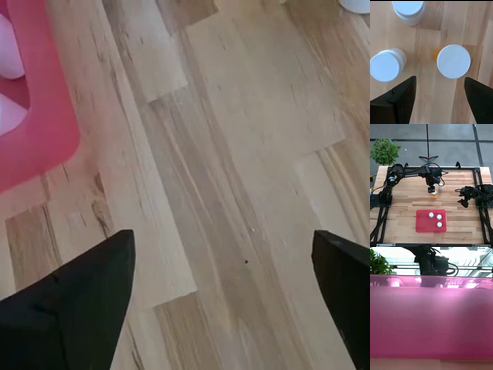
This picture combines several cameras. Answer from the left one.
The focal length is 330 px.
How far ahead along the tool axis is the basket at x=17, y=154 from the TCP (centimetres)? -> ~12.8 centimetres
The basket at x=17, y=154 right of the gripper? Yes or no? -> no
